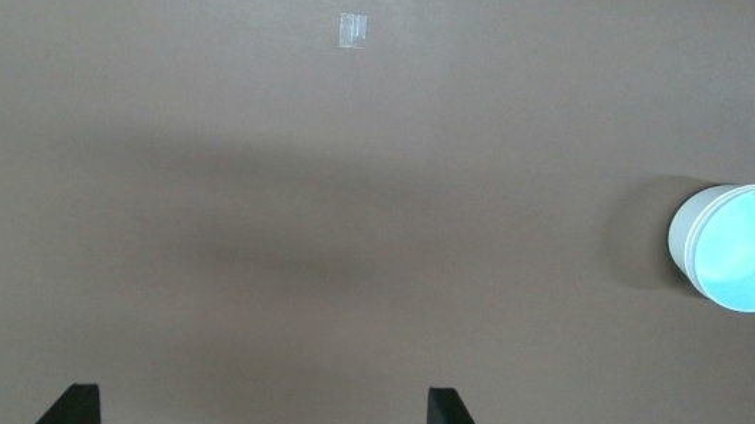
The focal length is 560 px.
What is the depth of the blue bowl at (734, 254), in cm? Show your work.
Real span ~ 10.9 cm
Edges: (710, 186), (710, 300)
Span in pixels = 300 - 186 = 114 px
Distance from the camera = focal length * real span / span in pixels = 560 * 10.9 / 114 = 53.5 cm
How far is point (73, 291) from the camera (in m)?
0.576
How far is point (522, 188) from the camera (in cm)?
54.8
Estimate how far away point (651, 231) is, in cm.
55.6
